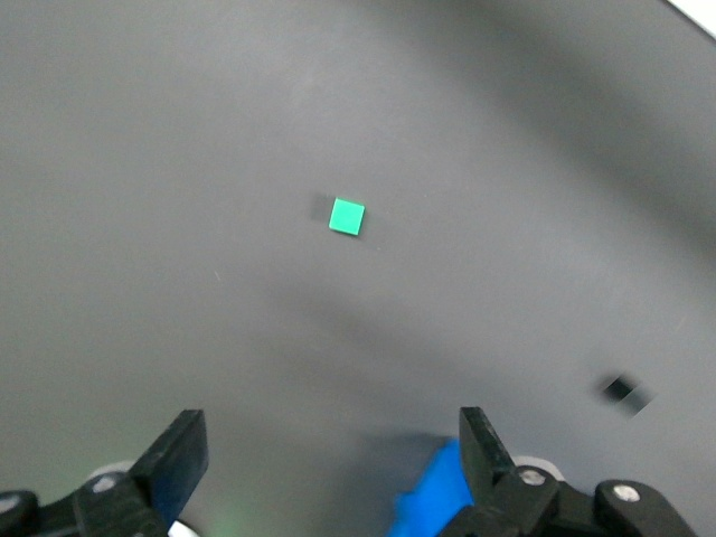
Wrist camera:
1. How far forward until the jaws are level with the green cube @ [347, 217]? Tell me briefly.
38.1 centimeters forward.
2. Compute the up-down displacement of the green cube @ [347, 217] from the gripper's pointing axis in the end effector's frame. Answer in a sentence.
It's 9.8 centimeters up.
